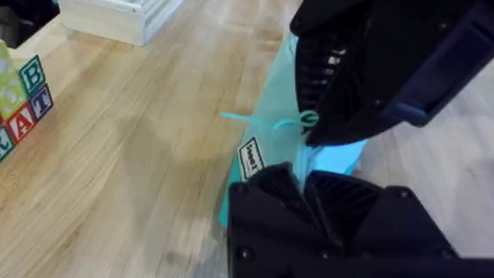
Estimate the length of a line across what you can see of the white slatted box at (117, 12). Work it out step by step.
True size: about 15.6 cm
Opposite edges: (61, 12), (174, 12)
Apparent size = 174 - 61 = 113 px
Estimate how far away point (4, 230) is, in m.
0.238
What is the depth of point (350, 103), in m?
0.163
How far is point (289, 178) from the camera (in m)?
0.157
